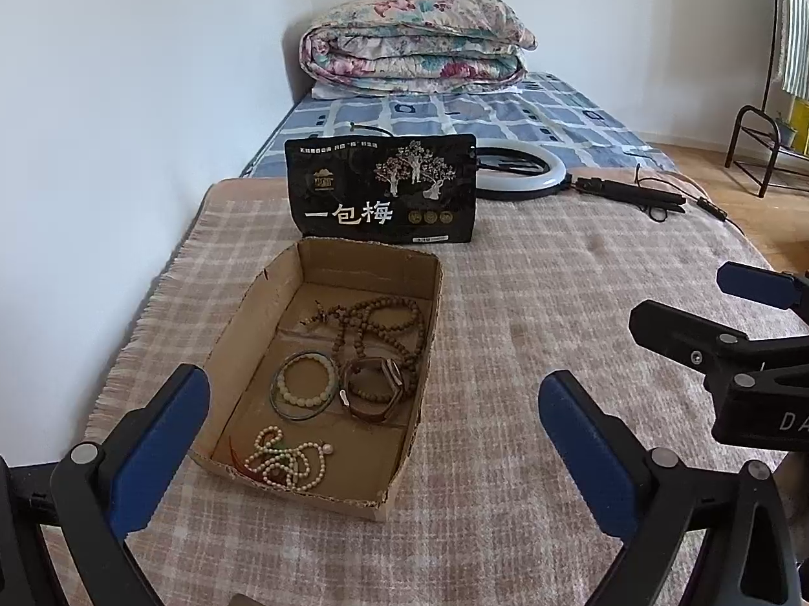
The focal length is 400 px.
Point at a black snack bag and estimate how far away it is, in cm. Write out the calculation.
Location: (381, 188)
Edges: (288, 190), (474, 188)
Span in pixels = √((474 − 288)² + (190 − 188)²) = 186 px
Physical span ≈ 23.2 cm
Depth = focal length × physical span ÷ span in pixels = 400 × 23.2 ÷ 186 = 49.9 cm
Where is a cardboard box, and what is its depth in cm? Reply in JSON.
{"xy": [320, 271], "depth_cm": 45.2}
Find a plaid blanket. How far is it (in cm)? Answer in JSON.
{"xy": [489, 553], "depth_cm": 21.9}
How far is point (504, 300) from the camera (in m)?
0.426
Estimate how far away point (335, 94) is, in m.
1.180
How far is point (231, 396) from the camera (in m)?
0.328
